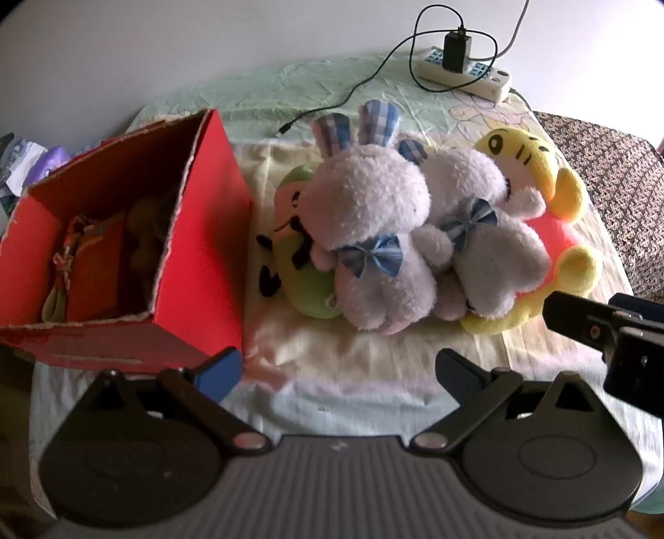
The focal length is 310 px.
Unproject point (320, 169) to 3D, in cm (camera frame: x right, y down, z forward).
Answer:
(-1.3, -6.8, 18.7)

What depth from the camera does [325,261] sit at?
209mm

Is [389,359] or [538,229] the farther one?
[389,359]

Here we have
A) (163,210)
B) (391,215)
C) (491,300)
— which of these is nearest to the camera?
(391,215)

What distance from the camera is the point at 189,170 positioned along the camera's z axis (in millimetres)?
183

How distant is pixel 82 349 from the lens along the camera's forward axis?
168mm

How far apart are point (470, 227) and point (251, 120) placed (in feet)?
1.22

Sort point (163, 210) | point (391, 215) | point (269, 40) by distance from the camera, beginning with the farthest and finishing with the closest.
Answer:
point (269, 40) → point (163, 210) → point (391, 215)

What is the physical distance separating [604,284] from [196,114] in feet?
1.46

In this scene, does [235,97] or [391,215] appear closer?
[391,215]

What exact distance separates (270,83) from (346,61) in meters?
0.16

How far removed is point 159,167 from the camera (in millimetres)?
255

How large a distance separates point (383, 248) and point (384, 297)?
33mm

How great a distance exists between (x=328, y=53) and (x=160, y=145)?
17.44 inches

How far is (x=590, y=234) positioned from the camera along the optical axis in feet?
0.93

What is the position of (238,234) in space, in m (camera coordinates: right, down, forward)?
(-0.096, -0.040, 0.275)

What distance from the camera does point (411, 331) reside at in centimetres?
24.8

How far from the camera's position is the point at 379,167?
0.17 metres

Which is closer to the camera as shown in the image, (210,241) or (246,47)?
(210,241)

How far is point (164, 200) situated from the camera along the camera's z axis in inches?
10.77

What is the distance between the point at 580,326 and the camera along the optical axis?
0.327 ft

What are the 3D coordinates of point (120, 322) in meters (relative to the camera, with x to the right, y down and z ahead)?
(-0.117, 0.024, 0.131)

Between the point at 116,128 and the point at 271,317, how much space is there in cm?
70.6
